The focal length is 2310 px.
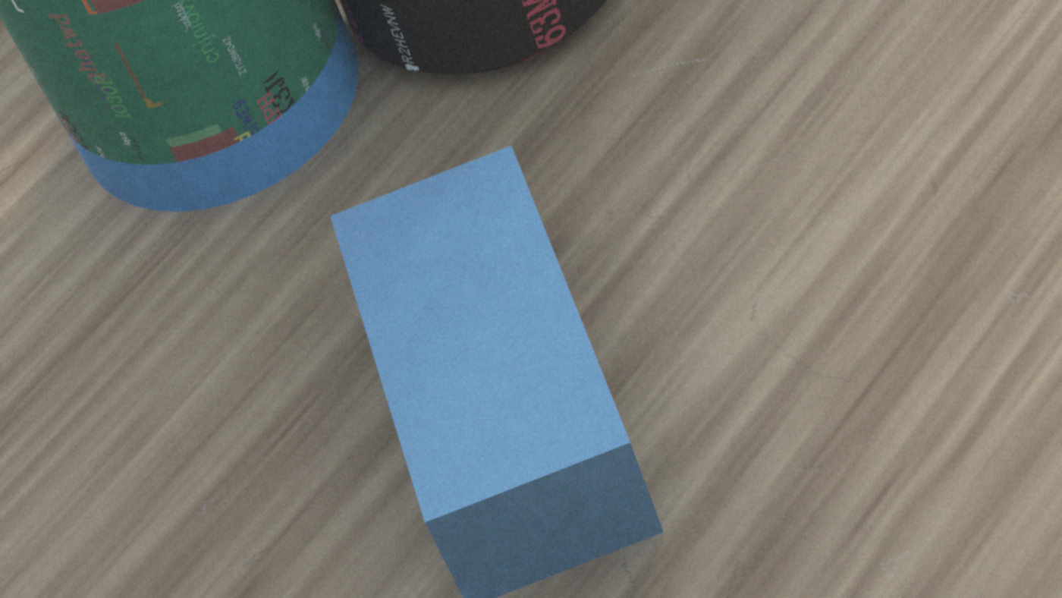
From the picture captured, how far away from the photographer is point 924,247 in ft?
1.422

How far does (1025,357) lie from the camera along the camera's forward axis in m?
0.411

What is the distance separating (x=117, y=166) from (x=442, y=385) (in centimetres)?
11.6

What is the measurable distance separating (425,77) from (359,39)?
0.017 metres

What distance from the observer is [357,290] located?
0.425 m

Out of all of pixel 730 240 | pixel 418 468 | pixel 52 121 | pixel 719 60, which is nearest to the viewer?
pixel 418 468

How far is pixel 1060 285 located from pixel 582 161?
10.3 centimetres

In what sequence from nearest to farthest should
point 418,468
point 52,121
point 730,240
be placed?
point 418,468
point 730,240
point 52,121

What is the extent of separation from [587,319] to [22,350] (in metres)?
0.121

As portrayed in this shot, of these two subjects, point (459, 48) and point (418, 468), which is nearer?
point (418, 468)

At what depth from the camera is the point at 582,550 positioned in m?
0.404

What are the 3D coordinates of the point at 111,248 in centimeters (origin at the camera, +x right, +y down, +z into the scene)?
(-8.9, -1.1, 48.9)

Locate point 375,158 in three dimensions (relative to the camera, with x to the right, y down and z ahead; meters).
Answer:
(-0.033, -0.029, 0.486)

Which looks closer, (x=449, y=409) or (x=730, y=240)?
(x=449, y=409)

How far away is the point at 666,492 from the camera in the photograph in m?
0.412

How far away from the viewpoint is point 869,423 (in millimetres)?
411

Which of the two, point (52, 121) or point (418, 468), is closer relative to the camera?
point (418, 468)

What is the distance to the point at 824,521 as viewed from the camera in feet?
1.312

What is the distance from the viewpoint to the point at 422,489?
39.2 centimetres

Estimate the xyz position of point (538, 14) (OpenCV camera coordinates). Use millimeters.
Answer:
(2, -59, 479)

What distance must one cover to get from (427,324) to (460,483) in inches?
1.46

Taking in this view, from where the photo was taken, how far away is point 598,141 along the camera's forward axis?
47.3cm

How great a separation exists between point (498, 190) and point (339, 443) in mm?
57
